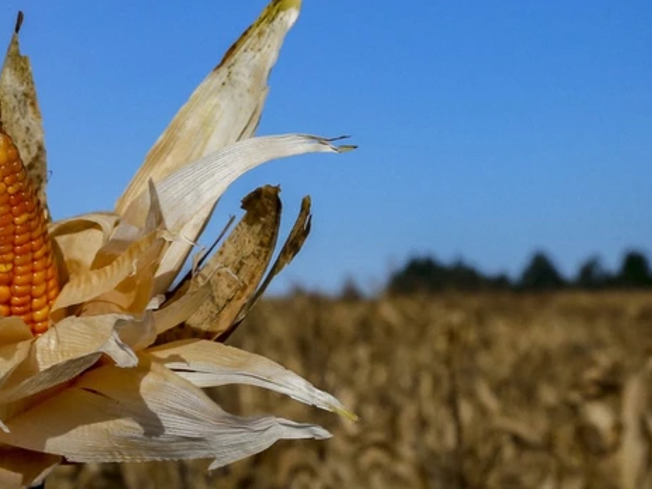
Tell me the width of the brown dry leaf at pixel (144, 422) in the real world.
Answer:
1.6 inches.
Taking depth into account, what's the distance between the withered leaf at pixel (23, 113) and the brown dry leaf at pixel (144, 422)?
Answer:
5.9 inches.
